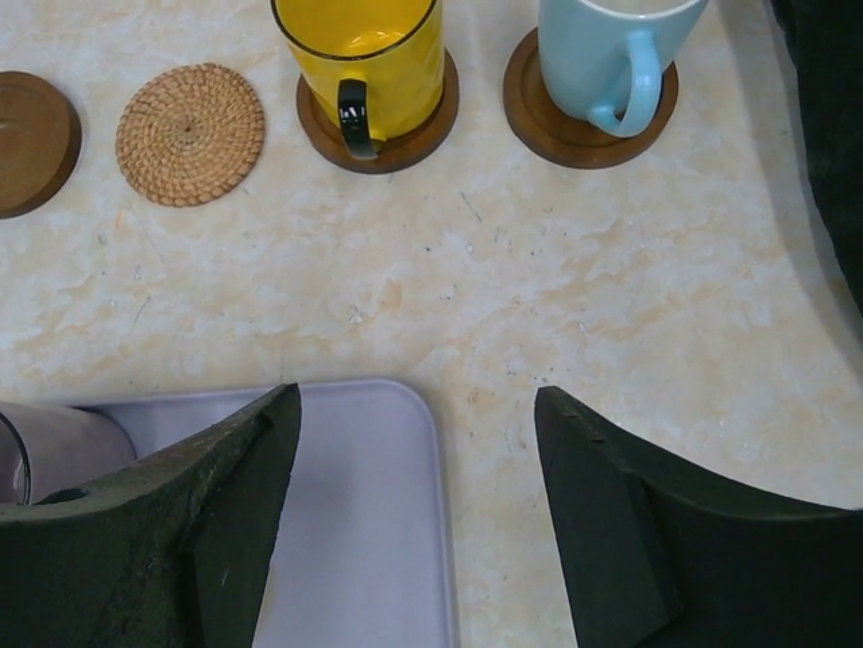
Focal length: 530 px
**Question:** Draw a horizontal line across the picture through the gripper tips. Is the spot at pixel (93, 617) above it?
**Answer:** No.

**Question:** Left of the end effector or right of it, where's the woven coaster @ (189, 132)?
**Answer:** For the woven coaster @ (189, 132), it's left.

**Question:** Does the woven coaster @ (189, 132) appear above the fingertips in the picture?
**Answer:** Yes.

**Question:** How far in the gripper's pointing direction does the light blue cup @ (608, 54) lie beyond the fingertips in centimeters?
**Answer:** Around 18.3 cm forward.

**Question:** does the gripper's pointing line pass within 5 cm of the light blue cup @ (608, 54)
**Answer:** no

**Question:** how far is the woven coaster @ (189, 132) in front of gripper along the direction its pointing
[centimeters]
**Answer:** It's 25.7 cm.

